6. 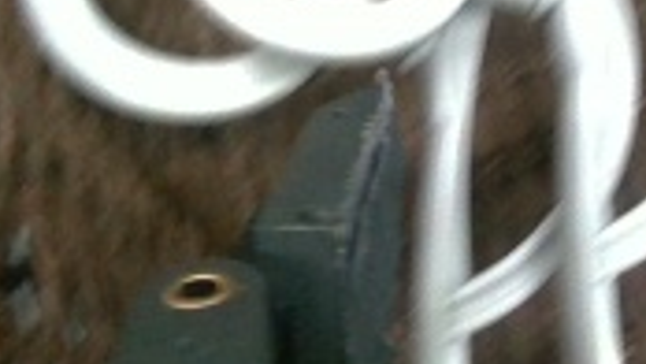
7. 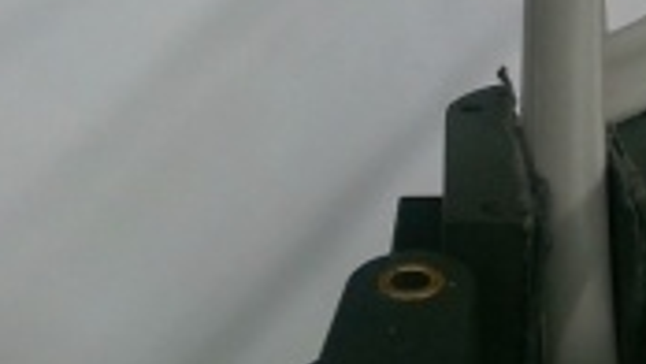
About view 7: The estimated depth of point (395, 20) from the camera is 0.298 meters.
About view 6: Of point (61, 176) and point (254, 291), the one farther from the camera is point (61, 176).
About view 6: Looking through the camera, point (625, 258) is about 0.197 meters away.
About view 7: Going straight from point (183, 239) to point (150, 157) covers 0.033 meters.
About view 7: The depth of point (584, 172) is 0.092 meters.
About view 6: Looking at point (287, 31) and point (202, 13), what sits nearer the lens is point (287, 31).
